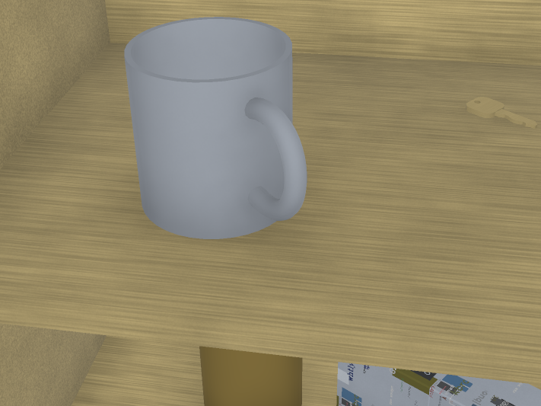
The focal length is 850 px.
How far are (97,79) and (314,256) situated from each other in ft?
0.795

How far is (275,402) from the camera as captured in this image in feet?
1.824

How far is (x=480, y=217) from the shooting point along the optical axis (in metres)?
0.418

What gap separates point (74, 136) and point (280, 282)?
7.23 inches

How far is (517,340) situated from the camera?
1.128ft

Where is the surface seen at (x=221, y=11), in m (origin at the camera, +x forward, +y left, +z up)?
(0.589, 0.034, 0.132)

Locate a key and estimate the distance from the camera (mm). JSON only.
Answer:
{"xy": [496, 110], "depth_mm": 509}

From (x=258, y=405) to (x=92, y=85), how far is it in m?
0.236

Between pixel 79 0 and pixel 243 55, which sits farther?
pixel 79 0

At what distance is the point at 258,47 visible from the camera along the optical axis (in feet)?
1.395

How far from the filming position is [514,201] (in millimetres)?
430

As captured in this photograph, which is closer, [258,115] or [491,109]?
[258,115]

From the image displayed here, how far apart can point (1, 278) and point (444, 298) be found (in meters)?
0.198

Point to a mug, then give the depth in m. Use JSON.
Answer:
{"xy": [214, 126], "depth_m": 0.374}

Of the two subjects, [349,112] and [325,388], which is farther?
[325,388]

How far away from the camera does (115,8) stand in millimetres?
602

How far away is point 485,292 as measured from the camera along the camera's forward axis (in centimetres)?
37.0

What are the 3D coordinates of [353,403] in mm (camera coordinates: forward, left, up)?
(527, -52, -124)

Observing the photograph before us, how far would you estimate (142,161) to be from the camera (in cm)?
40.4
